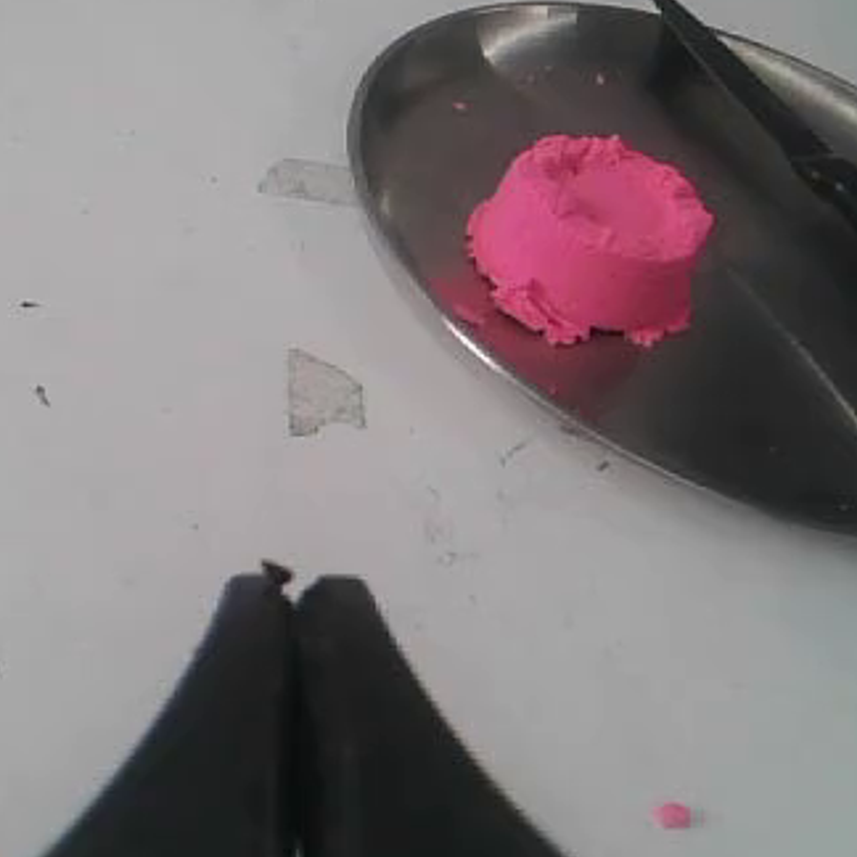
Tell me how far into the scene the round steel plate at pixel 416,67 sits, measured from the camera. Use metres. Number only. 0.457
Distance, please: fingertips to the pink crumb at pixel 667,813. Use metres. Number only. 0.184
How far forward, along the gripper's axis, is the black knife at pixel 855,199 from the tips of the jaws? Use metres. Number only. 0.305
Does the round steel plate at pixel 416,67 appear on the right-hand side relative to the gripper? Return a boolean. true
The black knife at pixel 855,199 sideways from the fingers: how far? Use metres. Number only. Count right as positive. 0.182
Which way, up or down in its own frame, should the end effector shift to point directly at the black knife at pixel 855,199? down
